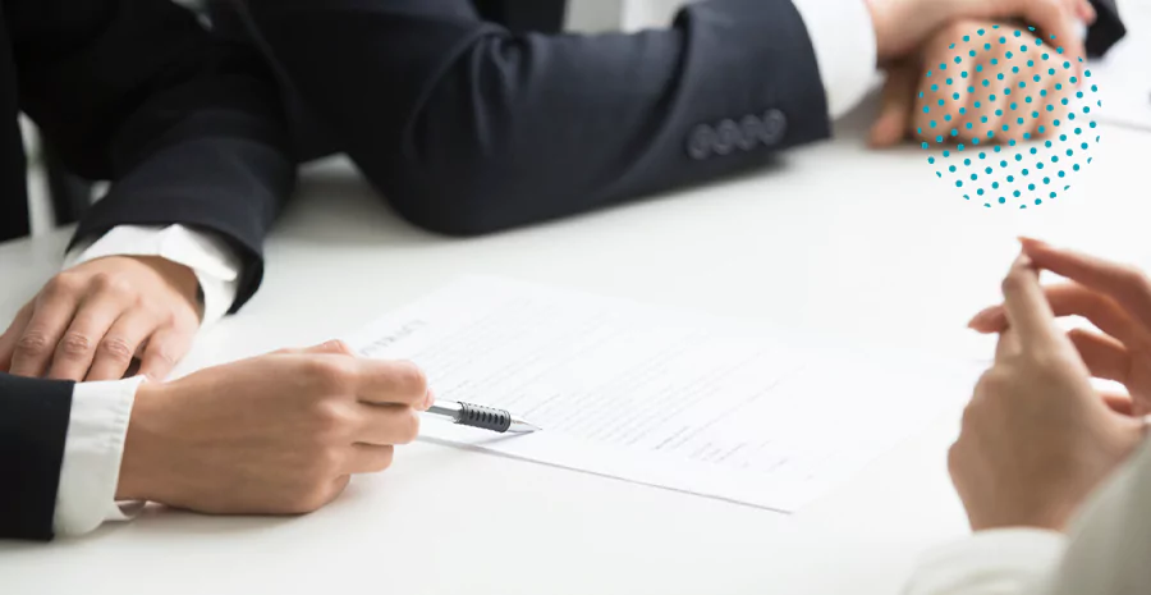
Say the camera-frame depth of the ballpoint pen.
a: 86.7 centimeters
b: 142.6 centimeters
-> a
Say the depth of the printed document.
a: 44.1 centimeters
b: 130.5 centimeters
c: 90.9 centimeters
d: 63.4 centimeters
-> c
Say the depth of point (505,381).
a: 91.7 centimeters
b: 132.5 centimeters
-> a
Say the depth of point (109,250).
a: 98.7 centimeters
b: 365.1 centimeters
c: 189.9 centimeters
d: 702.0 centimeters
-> a
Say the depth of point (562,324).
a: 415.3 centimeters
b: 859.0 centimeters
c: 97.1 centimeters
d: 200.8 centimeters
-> c
